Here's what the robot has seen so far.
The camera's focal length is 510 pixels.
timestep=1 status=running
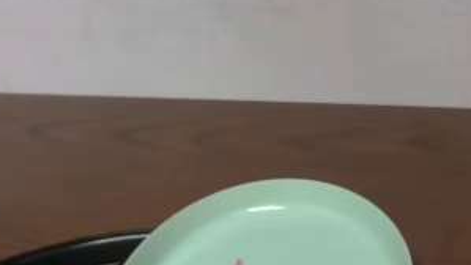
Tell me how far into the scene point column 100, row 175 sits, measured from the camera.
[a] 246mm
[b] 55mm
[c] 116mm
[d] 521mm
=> [d] 521mm
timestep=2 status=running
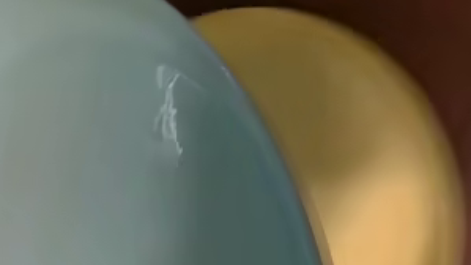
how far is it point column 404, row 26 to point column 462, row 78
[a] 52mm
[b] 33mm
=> [b] 33mm
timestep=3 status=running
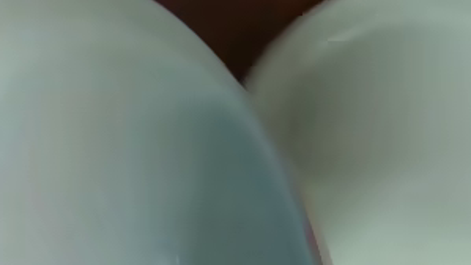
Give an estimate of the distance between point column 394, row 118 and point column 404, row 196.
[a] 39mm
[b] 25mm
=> [a] 39mm
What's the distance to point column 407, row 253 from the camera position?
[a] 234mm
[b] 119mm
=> [a] 234mm
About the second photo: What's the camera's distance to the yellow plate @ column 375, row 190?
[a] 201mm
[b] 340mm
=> [a] 201mm
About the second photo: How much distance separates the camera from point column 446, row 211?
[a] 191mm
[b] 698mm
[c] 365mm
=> [a] 191mm
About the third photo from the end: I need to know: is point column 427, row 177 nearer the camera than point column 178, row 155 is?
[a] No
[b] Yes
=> [b] Yes
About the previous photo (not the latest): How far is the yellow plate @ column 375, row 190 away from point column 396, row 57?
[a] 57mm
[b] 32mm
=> [a] 57mm
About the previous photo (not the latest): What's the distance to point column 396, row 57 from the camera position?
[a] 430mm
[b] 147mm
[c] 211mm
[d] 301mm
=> [c] 211mm
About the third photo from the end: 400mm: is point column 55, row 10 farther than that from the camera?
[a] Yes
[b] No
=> [a] Yes
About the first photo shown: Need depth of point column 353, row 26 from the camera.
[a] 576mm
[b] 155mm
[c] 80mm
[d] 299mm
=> [a] 576mm
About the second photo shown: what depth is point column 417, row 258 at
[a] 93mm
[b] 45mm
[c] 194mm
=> [c] 194mm
